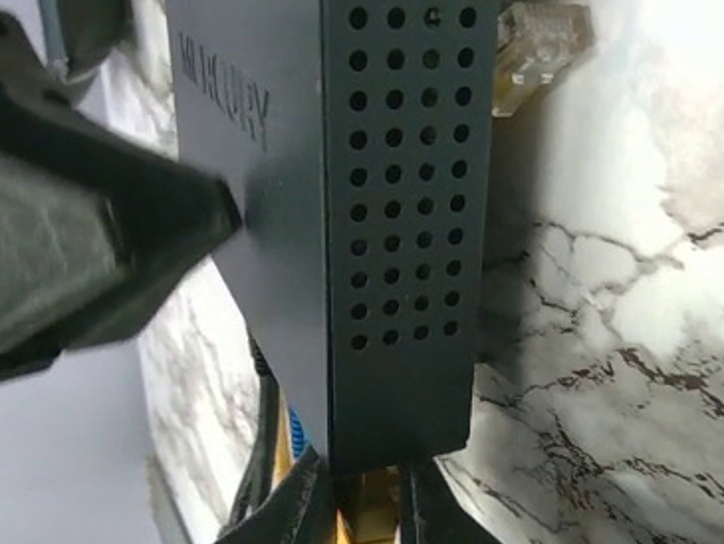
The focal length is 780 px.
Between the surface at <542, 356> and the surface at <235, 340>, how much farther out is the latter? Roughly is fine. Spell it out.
twenty-one centimetres
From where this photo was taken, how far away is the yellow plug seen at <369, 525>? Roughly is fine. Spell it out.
fourteen centimetres
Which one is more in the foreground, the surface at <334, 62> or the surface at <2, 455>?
the surface at <334, 62>
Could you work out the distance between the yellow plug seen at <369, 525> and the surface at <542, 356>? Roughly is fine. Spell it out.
four centimetres
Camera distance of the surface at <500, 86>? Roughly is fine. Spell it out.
eleven centimetres
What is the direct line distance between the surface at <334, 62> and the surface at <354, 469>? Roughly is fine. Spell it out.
six centimetres
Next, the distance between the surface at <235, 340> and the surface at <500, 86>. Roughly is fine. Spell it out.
twenty-four centimetres
